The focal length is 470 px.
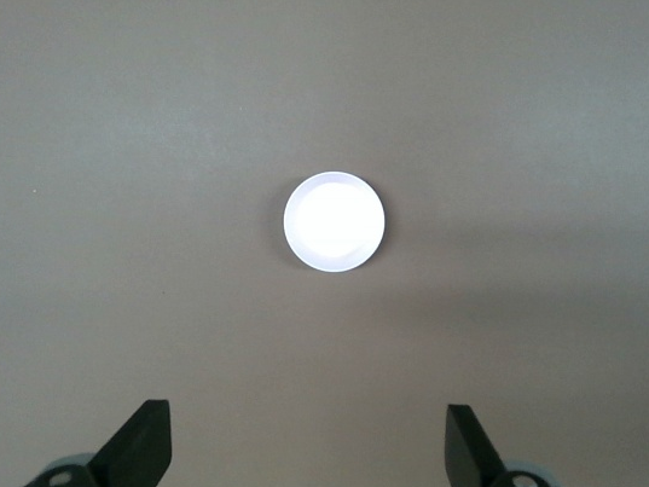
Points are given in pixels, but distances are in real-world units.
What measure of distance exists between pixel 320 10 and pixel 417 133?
0.618ft

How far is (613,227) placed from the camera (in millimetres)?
587

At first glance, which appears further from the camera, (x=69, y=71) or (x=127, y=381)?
(x=127, y=381)

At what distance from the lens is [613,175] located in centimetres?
57.9

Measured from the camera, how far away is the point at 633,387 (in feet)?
1.992

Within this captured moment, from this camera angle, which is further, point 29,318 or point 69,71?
point 29,318

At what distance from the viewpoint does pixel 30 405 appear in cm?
63.7

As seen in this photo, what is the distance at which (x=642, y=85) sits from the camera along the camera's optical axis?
566 millimetres

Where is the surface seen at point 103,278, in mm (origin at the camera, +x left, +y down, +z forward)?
(287, 46, 614)

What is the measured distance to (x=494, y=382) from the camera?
0.612 metres

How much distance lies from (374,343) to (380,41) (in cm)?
38.0

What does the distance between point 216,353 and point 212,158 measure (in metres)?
0.253

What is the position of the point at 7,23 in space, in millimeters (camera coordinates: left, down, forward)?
(383, -266, 581)

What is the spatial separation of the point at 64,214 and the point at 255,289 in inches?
10.29

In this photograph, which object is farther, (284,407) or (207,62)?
(284,407)

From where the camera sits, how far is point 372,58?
574 mm

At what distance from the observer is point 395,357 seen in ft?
2.014

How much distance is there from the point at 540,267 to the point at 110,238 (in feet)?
1.823

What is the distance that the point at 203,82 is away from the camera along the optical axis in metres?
0.583

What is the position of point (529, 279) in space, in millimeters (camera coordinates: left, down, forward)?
(-267, 47, 597)

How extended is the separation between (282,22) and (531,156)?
0.348 m
